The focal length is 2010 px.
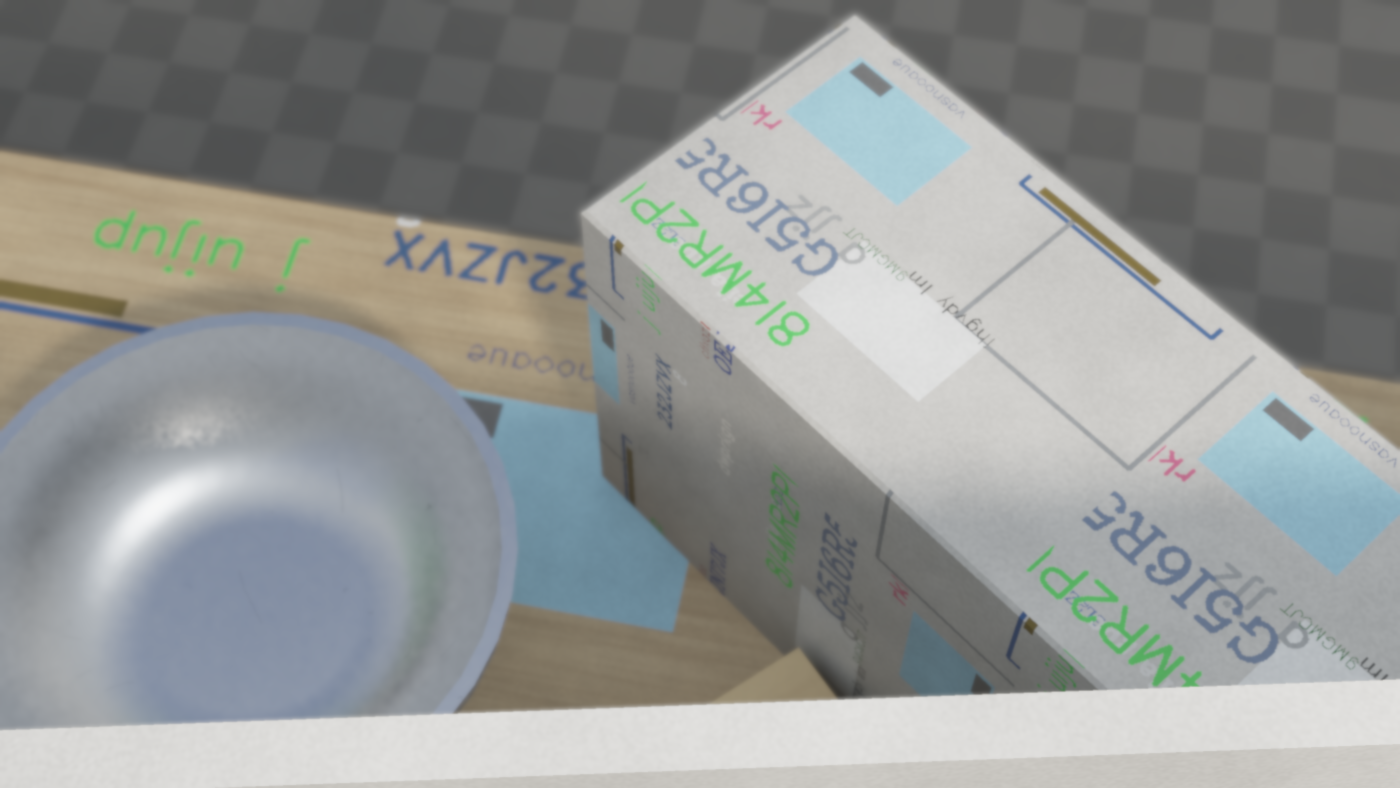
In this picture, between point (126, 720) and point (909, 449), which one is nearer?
point (909, 449)

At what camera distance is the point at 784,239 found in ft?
1.11

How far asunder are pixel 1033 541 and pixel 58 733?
0.15m

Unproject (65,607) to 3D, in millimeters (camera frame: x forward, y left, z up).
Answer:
(400, 126, -43)

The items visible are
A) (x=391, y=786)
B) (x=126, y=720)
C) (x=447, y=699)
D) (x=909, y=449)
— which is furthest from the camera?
(x=126, y=720)

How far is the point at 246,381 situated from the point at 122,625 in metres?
0.06

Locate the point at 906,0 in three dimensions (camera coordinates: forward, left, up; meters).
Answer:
(1.573, -0.162, 0.309)

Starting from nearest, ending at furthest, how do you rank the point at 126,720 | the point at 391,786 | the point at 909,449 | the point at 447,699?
the point at 391,786 < the point at 909,449 < the point at 447,699 < the point at 126,720

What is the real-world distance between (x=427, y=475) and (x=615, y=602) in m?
0.05

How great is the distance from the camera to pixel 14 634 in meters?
0.39

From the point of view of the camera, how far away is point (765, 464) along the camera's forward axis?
34.7 centimetres

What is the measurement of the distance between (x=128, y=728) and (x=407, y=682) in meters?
0.18

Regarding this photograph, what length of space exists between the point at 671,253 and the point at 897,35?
49.38 inches

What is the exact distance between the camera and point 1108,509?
0.31m

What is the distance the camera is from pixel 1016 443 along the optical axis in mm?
318

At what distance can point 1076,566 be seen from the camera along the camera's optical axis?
0.31 metres

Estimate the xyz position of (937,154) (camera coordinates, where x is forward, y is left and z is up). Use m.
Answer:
(0.347, -0.041, 0.041)

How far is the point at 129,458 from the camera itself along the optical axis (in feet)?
1.35

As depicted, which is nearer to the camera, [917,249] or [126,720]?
[917,249]

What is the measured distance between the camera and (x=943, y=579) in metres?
0.32

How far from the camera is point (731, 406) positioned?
0.34 m

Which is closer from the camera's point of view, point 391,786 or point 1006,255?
point 391,786

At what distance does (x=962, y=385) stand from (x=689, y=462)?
0.07m
